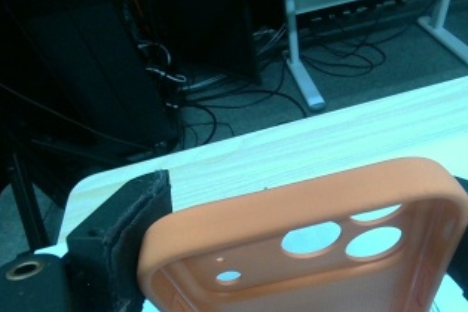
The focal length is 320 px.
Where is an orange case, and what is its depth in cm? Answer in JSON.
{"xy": [320, 299], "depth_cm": 9.4}
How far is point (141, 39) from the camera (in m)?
1.335
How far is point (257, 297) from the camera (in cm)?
8.9
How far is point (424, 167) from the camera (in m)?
0.067
